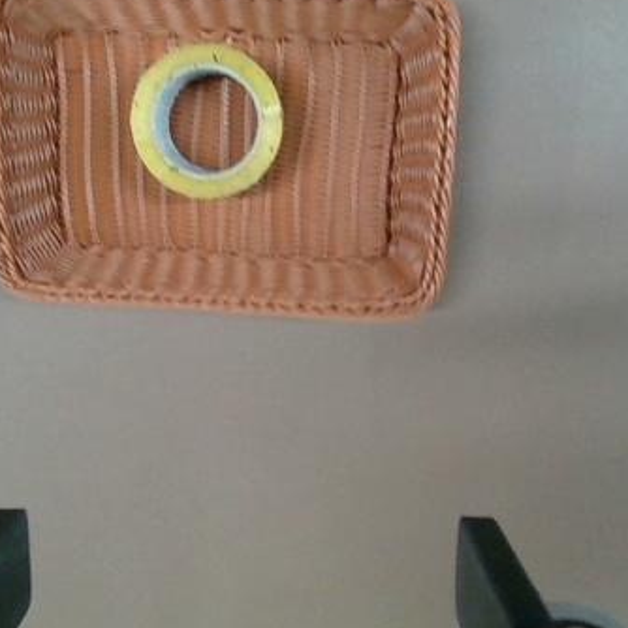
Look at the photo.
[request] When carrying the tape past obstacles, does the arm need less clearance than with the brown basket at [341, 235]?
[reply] Yes
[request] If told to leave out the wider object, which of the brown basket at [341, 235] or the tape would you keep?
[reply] The tape
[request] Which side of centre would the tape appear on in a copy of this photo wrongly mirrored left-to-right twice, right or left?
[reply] Left
